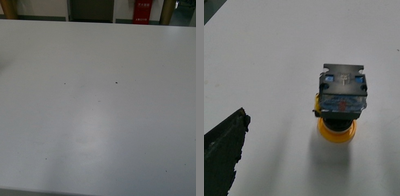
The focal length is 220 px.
quick check: the yellow button @ (342, 101) left or right of the tool tip
1) right
2) left
-> 1)
What distance along the pointing axis separates the jaws from the yellow button @ (342, 101)?
1) 4.9 cm
2) 23.3 cm
3) 2.2 cm
4) 10.7 cm
-> 1)
